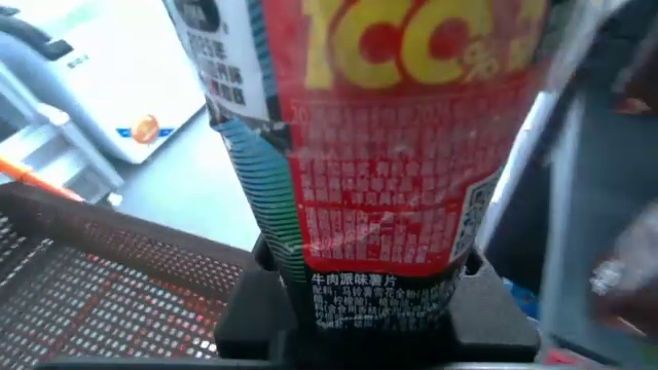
Question: So which is further, the spot at pixel 193,341 or the spot at pixel 598,213? Answer in a sentence.
Answer: Depth comparison of the spot at pixel 193,341 and the spot at pixel 598,213: the farther is the spot at pixel 193,341.

Question: Hey, which is nearer the camera, the spot at pixel 62,66 or the spot at pixel 589,151? Answer in a sentence.
Answer: Of the spot at pixel 62,66 and the spot at pixel 589,151, the camera is closer to the spot at pixel 589,151.

Question: Does the camera see the spot at pixel 70,47 from a shorter distance than the spot at pixel 628,170? Answer yes or no.
Answer: No

Question: Estimate the camera's range to the spot at pixel 36,104. In m, please. Answer in a sentence.
Answer: The photo places the spot at pixel 36,104 at a depth of 1.106 m.

Question: I'm wondering how far the spot at pixel 628,170 is from the spot at pixel 193,341. In m, please. Answer in a sentence.
Answer: Measured point to point, the spot at pixel 193,341 and the spot at pixel 628,170 are 0.430 m apart.

